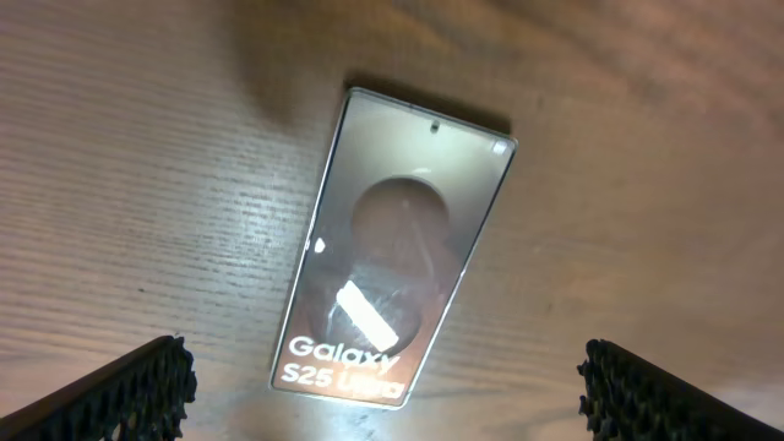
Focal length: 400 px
Question: How far to the side of the end effector does the phone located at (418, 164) lie? Reply in plain English.
Answer: About 11 mm to the right.

Question: How far in front of the tool tip does the phone sit along the gripper's pointing direction, ignoring sideways offset? Reply in plain English.
Answer: 99 mm along the approach axis.

Question: Homework: in the wrist camera image, how far above or below the gripper axis is the phone? Reply in plain English.
Answer: You need 17 mm up.

